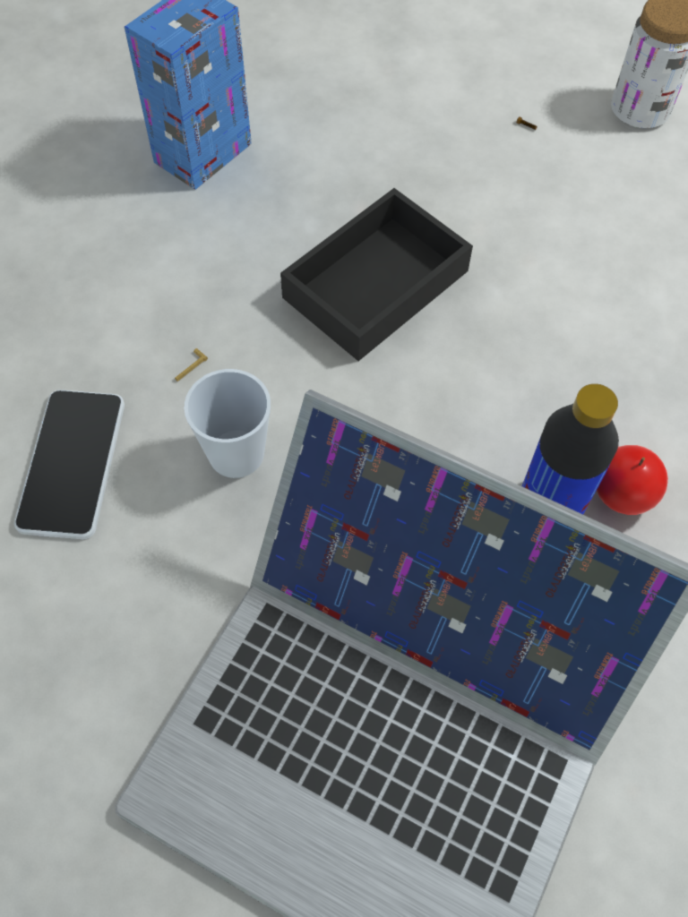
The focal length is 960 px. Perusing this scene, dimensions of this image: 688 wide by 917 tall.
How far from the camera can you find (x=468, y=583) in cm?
70.2

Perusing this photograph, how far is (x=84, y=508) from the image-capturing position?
2.701 feet

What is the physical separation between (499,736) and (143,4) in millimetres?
941

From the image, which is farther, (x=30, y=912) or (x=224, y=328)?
(x=224, y=328)

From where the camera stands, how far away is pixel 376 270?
3.142 ft

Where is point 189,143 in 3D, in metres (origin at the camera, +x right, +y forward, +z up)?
(-0.154, 0.957, 0.315)

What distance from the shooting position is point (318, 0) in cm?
116.2

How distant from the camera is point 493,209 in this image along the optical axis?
1.00 m

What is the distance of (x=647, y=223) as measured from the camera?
3.265ft

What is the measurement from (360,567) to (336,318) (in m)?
0.26

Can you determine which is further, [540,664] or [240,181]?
[240,181]

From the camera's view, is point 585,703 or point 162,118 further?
point 162,118

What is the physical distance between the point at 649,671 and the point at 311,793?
261 mm

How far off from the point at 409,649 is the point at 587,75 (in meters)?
0.72

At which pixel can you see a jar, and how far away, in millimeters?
(653, 64), 985 millimeters

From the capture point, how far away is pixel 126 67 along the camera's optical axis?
1.10m

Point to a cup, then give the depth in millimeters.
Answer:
[229,417], 851 millimeters

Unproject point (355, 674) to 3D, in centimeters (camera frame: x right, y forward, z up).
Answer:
(0.9, 75.2, -17.0)

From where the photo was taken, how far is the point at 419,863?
68.7 cm
